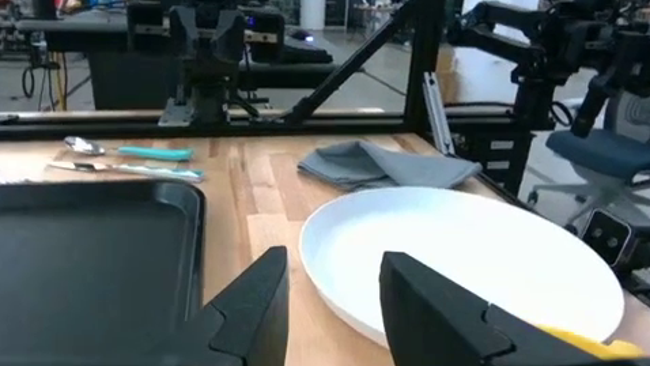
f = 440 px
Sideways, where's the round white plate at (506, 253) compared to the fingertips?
18.4 cm right, approximately.
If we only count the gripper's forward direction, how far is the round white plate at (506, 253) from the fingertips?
26.4 cm ahead.
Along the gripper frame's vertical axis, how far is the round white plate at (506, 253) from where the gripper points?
You'd move 13.8 cm down.
